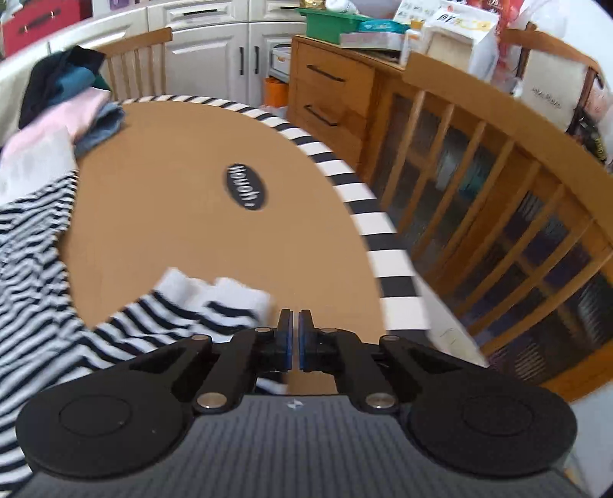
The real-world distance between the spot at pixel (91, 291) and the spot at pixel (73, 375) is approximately 2.9 inches.
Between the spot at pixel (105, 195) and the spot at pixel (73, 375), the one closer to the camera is the spot at pixel (73, 375).
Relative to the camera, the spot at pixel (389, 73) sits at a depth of 21.0 inches.
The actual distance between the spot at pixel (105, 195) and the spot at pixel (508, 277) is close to 23.4 inches.
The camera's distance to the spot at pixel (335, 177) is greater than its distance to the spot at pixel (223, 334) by 5.4 inches.
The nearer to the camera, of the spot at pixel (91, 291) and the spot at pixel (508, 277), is the spot at pixel (91, 291).
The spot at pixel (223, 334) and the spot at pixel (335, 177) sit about 8.0 inches from each other.
